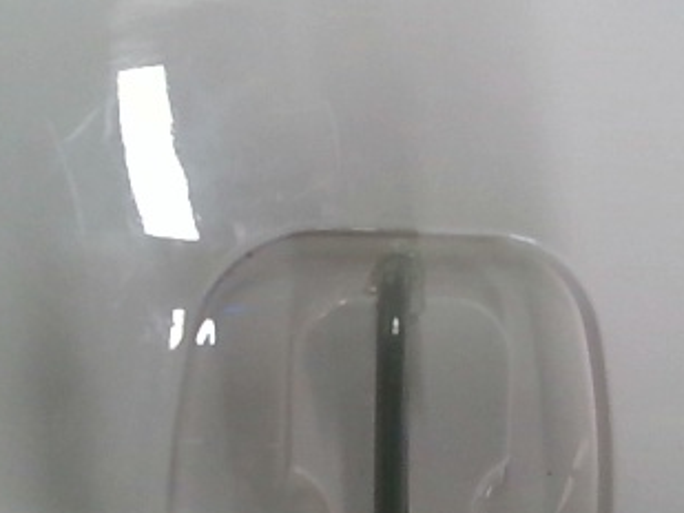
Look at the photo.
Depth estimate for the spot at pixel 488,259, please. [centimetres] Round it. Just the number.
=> 20
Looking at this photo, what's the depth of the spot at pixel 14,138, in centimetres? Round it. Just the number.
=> 18
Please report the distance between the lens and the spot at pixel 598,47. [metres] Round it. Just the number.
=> 0.19
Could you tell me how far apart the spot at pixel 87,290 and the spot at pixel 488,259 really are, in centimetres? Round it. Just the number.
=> 9
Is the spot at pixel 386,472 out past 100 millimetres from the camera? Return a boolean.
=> true
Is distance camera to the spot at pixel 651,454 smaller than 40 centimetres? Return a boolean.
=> true
